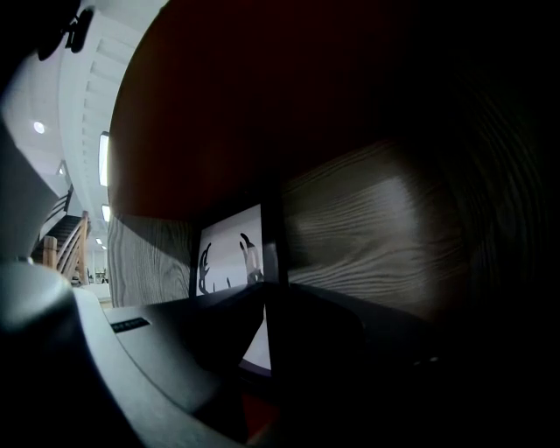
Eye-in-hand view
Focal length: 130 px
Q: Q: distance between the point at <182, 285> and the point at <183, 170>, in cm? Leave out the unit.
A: 15.8
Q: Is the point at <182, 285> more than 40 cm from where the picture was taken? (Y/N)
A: N
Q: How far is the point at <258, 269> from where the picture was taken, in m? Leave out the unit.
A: 0.120
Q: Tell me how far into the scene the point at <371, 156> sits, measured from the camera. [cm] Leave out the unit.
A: 9.3
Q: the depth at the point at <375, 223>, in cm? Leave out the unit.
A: 8.3
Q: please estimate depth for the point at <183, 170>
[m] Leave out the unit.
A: 0.088
